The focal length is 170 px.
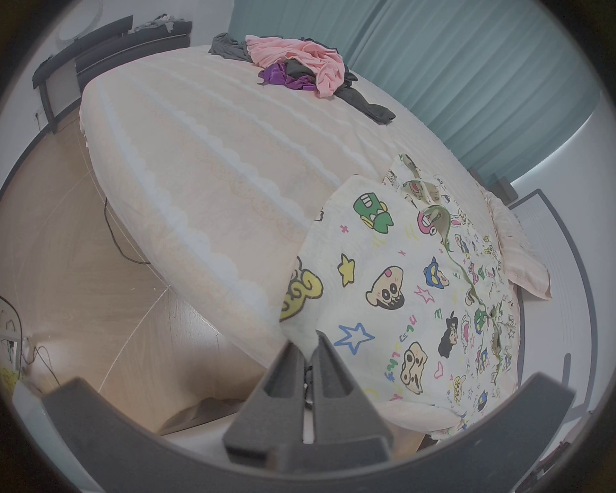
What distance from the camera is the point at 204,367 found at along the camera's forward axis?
0.370m

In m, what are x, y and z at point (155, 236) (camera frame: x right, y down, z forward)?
(-0.127, -0.008, 0.108)

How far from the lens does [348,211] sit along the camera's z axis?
0.147 meters

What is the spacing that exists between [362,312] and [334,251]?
0.169 ft

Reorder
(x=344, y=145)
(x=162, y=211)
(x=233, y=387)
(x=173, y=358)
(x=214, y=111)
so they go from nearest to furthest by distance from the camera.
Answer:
(x=162, y=211), (x=214, y=111), (x=344, y=145), (x=173, y=358), (x=233, y=387)

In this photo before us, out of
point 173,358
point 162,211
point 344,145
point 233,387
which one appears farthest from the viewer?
point 233,387

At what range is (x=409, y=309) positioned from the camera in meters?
0.130

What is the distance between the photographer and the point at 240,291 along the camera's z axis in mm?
109

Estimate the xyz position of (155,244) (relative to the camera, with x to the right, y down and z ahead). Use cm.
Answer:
(-12.9, -0.1, 11.0)

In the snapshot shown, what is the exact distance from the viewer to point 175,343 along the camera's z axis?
357 mm

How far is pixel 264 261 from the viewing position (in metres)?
0.120

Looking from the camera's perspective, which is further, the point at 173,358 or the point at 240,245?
the point at 173,358

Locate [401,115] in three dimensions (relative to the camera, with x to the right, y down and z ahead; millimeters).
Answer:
(428, -603, 578)

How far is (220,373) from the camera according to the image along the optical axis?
38.0 centimetres

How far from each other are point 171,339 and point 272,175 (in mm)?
533

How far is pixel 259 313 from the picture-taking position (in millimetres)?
108

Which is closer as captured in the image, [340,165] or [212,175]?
[212,175]

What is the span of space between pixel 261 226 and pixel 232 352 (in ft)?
1.551

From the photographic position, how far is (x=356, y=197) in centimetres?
15.8

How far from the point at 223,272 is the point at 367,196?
15.0cm

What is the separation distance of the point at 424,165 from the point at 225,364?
78.0 centimetres

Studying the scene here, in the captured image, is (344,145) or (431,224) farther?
(344,145)

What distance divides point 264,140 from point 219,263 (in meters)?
0.150
